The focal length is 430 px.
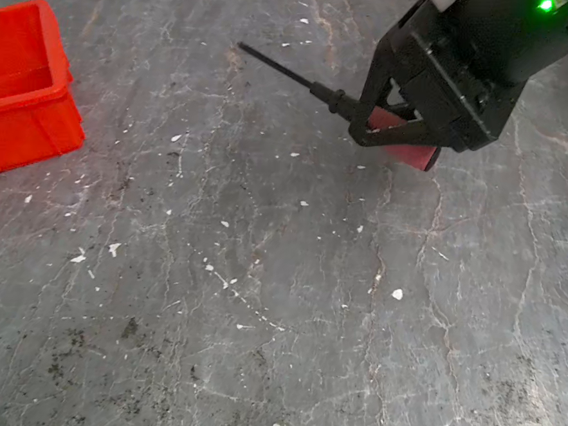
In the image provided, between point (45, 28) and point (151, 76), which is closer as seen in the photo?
point (45, 28)

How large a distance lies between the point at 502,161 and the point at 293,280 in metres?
0.21

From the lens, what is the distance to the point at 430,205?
0.34m

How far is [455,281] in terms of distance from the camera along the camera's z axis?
0.961 ft

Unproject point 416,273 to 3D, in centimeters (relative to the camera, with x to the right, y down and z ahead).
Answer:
(9.4, 4.0, 29.8)

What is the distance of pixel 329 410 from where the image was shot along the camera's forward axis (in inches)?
9.63

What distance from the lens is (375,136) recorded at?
26.1cm

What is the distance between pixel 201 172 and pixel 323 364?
0.605 feet

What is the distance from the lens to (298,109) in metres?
0.41

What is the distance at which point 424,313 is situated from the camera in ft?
0.92

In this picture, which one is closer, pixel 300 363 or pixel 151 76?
pixel 300 363

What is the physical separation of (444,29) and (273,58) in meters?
0.29

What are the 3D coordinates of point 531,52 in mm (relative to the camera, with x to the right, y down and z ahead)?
(103, -62, 180)

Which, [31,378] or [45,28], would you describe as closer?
[31,378]

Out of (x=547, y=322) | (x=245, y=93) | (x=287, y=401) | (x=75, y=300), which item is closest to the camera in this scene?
(x=287, y=401)

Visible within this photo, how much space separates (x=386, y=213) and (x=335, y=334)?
0.341 ft

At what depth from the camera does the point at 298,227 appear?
328 millimetres

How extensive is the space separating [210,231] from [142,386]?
11.4 cm

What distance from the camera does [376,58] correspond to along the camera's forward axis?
0.716 feet

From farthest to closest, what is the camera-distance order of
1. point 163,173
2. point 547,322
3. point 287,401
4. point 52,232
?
point 163,173
point 52,232
point 547,322
point 287,401

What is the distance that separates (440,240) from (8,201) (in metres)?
0.34

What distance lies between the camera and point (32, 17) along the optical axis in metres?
0.40

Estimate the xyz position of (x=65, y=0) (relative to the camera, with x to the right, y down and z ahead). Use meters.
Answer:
(-0.264, -0.239, 0.559)
